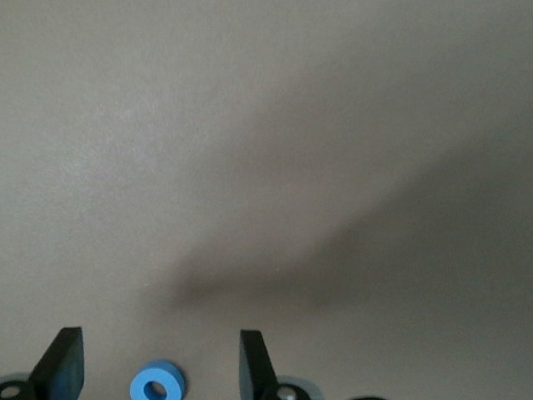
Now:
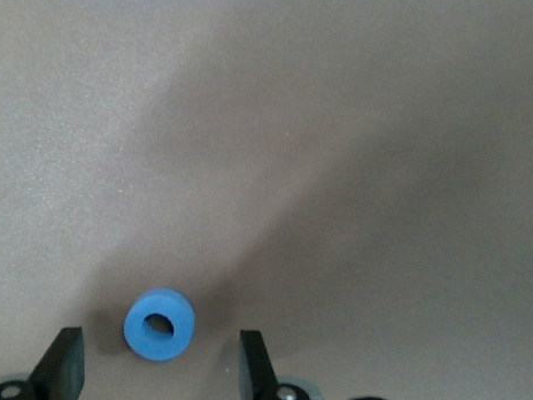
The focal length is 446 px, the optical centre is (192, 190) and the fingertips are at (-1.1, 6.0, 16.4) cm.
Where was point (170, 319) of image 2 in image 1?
[165, 387]
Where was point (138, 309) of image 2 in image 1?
[142, 376]
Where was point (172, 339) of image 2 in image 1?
out of view
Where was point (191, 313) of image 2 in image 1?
[180, 384]
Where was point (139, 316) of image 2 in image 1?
[142, 381]
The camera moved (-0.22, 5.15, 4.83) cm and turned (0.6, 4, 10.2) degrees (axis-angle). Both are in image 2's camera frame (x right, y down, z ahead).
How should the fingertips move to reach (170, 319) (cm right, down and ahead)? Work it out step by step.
In image 1: (165, 387)
Lens distortion: small
Without the rotation = (165, 387) rotated by (-0.6, -4, -10.2) degrees = (170, 398)
Parallax in y = 398 − 319 = 79 px
Pixels from centre = 398 − 190 = 208 px
Depth = (focal length × move down − pixels from centre × move ahead) / parallax = (446 × 5.15 − 208 × 4.83) / 79 = (2296.9 − 1004.64) / 79 = 1292.26 / 79 = 16.4 cm
Right of the camera = (x − centre x) × depth / focal length = (170 − 192) × 16.4 / 446 = -0.8 cm
Down from the camera = (y − centre y) × depth / focal length = (319 − 190) × 16.4 / 446 = 4.7 cm
Offset = (right, down, depth) − fingertips = (-0.8, 4.7, 16.4) − (-1.1, 6.0, 16.4) = (0.3, -1.3, 0.0) cm
Is that point where the fingertips would close? maybe
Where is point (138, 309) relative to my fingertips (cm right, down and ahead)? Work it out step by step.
In image 1: (142, 376)
Lens distortion: small
Without the rotation = (142, 376) rotated by (-0.6, -4, -10.2) degrees = (145, 392)
Parallax in y = 392 − 309 = 83 px
Pixels from centre = 392 − 190 = 202 px
Depth = (focal length × move down − pixels from centre × move ahead) / parallax = (446 × 5.15 − 202 × 4.83) / 83 = (2296.9 − 975.66) / 83 = 1321.24 / 83 = 15.9 cm
Right of the camera = (x − centre x) × depth / focal length = (138 − 192) × 15.9 / 446 = -1.9 cm
Down from the camera = (y − centre y) × depth / focal length = (309 − 190) × 15.9 / 446 = 4.2 cm
Offset = (right, down, depth) − fingertips = (-1.9, 4.2, 15.9) − (-1.1, 6.0, 16.4) = (-0.8, -1.8, -0.5) cm
Is that point where the fingertips would close? maybe
